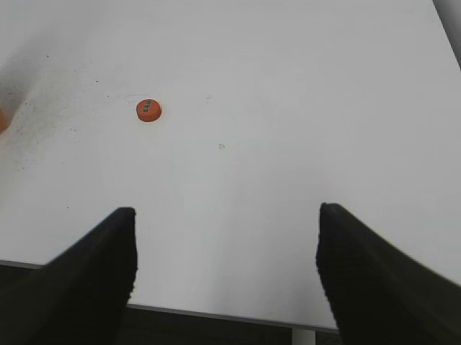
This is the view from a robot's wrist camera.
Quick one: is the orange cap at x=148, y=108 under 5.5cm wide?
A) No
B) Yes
B)
